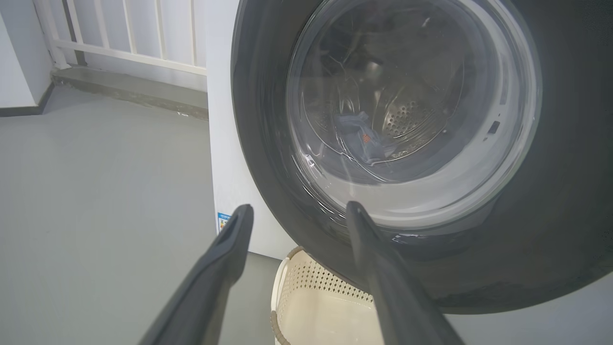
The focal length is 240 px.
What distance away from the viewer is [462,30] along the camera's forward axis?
1.019 feet

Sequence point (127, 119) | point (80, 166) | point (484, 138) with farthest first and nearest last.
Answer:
point (127, 119)
point (80, 166)
point (484, 138)

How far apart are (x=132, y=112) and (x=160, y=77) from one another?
218 millimetres

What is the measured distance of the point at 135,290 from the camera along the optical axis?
1.641ft

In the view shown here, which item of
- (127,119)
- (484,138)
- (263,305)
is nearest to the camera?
(484,138)

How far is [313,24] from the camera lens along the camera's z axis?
32.9 centimetres

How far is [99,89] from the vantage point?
3.741 feet

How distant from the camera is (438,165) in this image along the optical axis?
0.418m

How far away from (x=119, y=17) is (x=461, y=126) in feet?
4.518

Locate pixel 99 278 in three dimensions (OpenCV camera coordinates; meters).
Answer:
(-0.459, 0.249, 0.503)

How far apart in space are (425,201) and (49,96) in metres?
1.633

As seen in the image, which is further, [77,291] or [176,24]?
[176,24]

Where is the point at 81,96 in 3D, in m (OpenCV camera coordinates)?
(-1.142, -0.361, 1.146)

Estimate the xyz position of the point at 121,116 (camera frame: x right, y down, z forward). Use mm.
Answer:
(-871, -238, 1089)

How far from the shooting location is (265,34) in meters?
0.312

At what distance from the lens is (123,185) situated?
2.426 feet

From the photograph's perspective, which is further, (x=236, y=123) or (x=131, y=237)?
(x=131, y=237)

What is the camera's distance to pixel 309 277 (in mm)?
547

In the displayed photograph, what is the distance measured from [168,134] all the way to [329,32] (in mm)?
911

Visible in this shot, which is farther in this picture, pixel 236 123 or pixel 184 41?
pixel 184 41

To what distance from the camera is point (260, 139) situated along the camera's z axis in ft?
1.282

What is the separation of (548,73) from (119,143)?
47.54 inches

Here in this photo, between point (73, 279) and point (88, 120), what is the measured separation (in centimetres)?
83.1
